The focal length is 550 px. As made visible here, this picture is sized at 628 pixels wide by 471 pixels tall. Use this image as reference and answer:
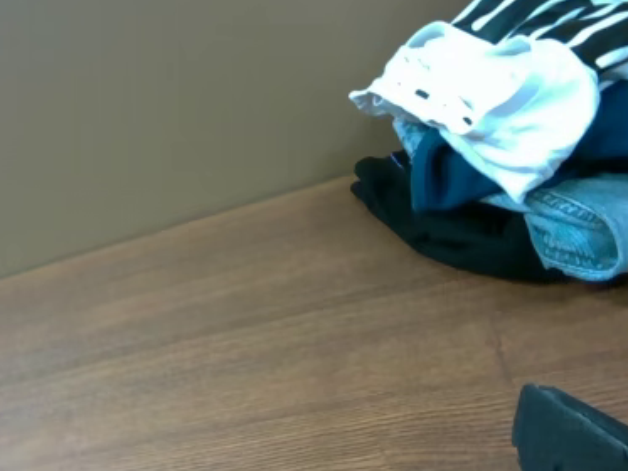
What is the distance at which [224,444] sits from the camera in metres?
0.341

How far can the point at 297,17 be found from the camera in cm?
53.5

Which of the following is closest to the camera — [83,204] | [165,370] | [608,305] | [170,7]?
[608,305]

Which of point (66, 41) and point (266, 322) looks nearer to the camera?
point (266, 322)

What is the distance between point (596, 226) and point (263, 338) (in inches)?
9.30

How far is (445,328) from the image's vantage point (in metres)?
0.372

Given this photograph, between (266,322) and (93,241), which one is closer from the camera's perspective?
(266,322)

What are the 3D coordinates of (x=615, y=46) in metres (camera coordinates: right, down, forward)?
(0.185, -0.117, 0.347)

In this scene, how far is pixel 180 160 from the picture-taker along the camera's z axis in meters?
0.610

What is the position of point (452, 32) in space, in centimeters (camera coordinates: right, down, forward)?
(11.1, -16.5, 44.6)

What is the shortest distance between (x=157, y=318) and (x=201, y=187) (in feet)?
0.638

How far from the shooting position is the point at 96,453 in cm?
36.7

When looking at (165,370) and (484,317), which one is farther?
(165,370)

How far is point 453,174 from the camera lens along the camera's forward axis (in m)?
0.389

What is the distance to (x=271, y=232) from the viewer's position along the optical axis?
1.844ft

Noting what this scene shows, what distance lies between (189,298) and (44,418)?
0.154m

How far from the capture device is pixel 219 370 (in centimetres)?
40.1

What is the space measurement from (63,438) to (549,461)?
38.6 centimetres

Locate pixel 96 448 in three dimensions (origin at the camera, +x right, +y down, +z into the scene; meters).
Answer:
(-0.150, 0.147, 0.370)

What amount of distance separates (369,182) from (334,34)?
15.6 centimetres

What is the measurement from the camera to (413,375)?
0.346 meters

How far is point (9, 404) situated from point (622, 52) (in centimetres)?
52.2

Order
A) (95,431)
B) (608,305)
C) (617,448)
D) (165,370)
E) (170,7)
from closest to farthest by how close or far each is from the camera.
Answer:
(617,448) → (608,305) → (95,431) → (165,370) → (170,7)
